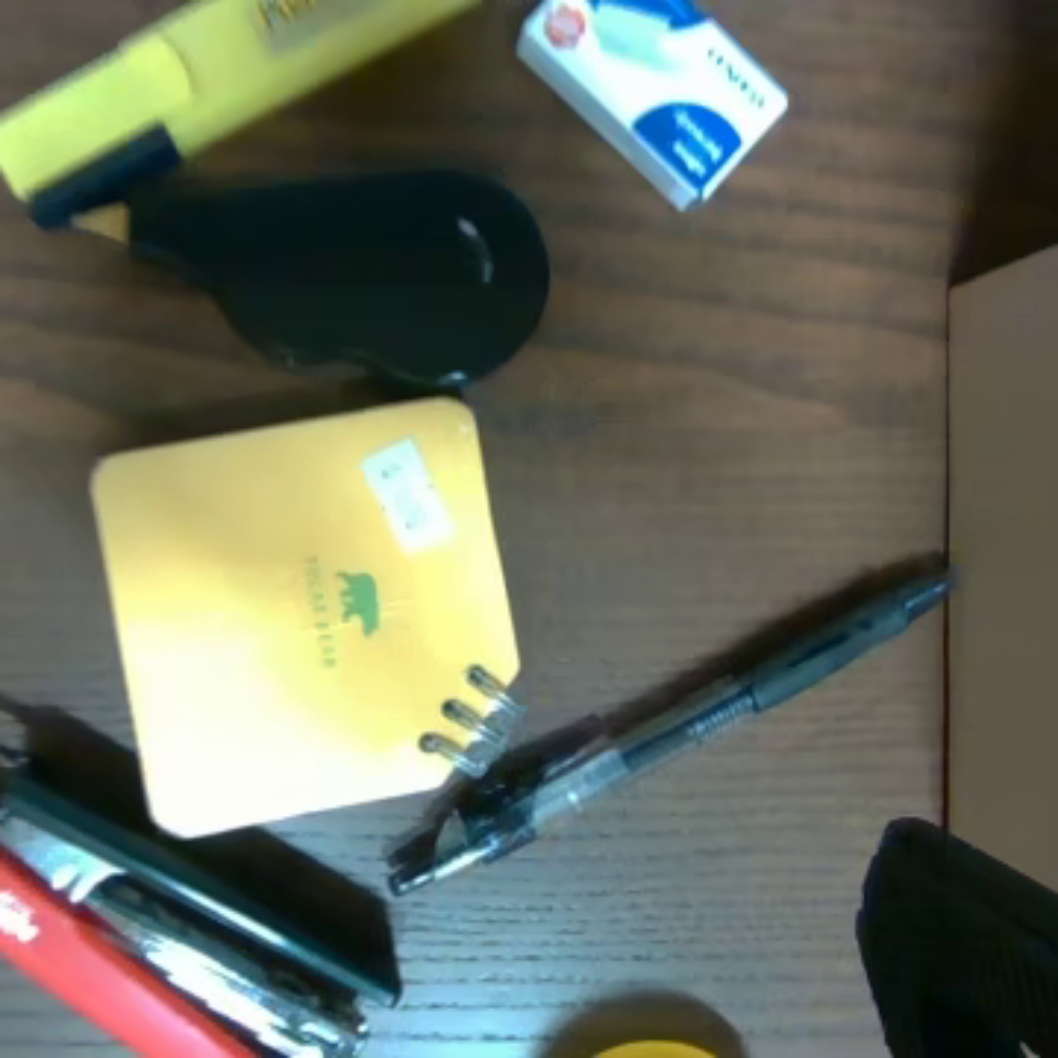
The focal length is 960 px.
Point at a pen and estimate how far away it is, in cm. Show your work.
Pixel: (565, 768)
Edge pixels: (393, 869), (924, 573)
Size in the image = sqrt((924 - 393)^2 + (869 - 573)^2) = 608 px
Real size ≈ 14.0 cm
Distance from the camera = focal length * real size / size in the image = 960 * 14.0 / 608 = 22.1 cm
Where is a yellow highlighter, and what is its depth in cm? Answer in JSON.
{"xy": [230, 57], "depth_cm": 19.5}
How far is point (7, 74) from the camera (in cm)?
20.5
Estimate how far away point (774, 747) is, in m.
0.219
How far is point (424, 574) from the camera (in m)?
0.199
